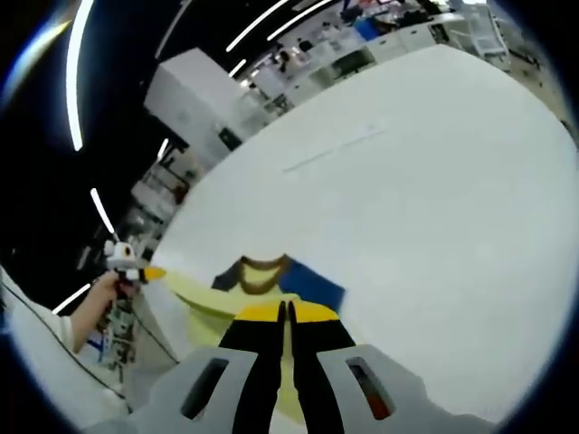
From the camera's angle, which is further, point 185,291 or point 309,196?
point 309,196

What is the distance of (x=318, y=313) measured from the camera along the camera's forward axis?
3.56 inches

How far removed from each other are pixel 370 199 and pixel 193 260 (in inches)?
24.52

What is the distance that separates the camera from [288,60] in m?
3.30

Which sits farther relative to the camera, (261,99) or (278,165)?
(261,99)

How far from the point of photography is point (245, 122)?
2.69 metres

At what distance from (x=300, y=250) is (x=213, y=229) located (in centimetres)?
46.0

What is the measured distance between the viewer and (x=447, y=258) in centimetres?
14.8

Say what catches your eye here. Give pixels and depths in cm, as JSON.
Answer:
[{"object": "brown collar", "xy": [261, 271], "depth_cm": 33.3}]

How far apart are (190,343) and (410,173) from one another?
0.58 meters

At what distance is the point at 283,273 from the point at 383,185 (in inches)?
8.15

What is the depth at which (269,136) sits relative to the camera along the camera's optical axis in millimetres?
907

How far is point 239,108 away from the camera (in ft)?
7.91

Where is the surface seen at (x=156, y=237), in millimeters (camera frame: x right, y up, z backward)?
(-3811, -590, -4648)

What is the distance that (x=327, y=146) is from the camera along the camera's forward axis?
452 mm

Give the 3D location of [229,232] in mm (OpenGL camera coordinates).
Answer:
(-168, -46, -545)

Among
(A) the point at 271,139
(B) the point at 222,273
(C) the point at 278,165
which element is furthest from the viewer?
(A) the point at 271,139

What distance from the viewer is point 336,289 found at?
8.60 inches
